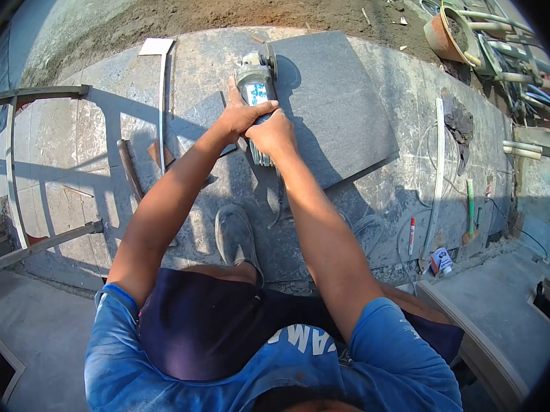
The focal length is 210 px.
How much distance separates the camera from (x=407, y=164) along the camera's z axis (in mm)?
616

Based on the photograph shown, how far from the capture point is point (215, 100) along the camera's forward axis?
0.49 metres

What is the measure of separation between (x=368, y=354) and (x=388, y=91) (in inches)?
28.26

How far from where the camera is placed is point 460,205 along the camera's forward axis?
0.69m

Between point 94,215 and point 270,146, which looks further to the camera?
point 94,215

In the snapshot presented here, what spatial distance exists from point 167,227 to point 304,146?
13.50 inches

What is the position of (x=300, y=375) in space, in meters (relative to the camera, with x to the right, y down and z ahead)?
(0.031, 0.184, 0.175)

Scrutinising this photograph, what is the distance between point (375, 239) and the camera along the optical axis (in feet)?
1.96

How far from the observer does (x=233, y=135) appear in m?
0.36

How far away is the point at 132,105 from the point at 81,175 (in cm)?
30.9

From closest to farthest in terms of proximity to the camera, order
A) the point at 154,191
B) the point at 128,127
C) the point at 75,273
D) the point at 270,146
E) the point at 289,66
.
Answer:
the point at 154,191 → the point at 270,146 → the point at 289,66 → the point at 128,127 → the point at 75,273

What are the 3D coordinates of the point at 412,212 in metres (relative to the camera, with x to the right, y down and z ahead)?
(0.505, 0.022, 0.657)

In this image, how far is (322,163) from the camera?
0.49 m

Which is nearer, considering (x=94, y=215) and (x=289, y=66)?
(x=289, y=66)

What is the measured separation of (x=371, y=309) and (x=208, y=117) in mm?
546

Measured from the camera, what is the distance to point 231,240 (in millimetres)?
540

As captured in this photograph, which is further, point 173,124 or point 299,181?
point 173,124

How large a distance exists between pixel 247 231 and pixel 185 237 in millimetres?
195

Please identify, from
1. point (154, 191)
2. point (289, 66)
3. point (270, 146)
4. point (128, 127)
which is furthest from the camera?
point (128, 127)

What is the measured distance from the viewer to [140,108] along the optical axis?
472 mm

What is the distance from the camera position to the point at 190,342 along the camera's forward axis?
0.15 metres

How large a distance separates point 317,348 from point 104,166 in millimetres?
722

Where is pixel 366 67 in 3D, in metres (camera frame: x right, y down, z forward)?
(0.302, -0.447, 0.526)
